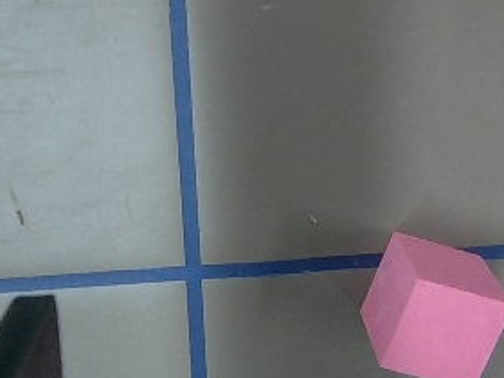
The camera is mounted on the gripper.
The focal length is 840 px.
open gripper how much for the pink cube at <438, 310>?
82mm
